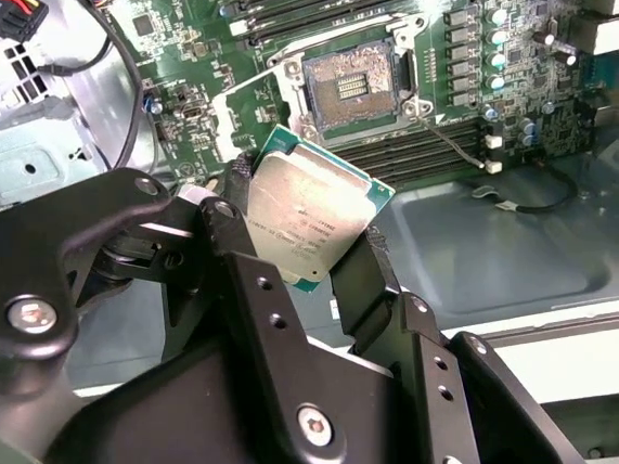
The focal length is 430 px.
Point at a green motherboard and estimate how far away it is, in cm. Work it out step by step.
Location: (374, 68)
Endpoints: (144, 84), (587, 84)
Span in pixels = 587 − 144 = 443 px
Actual span ≈ 29.8 cm
Depth = focal length × actual span ÷ span in pixels = 430 × 29.8 ÷ 443 = 28.9 cm
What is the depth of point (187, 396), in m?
0.066
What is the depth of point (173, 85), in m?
0.292
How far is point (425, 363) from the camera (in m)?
0.094
